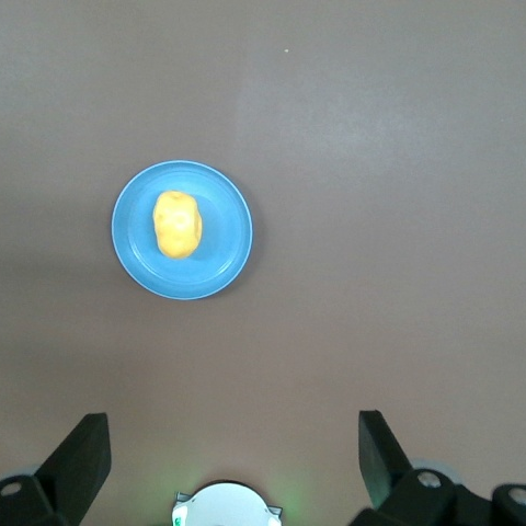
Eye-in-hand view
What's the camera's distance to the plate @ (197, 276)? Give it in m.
roughly 0.622 m
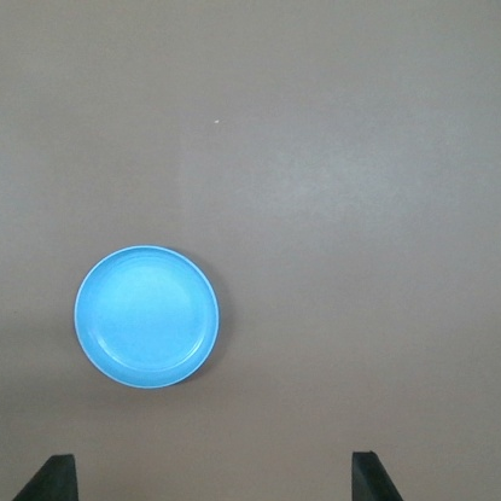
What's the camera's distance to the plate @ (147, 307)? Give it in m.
roughly 0.649 m
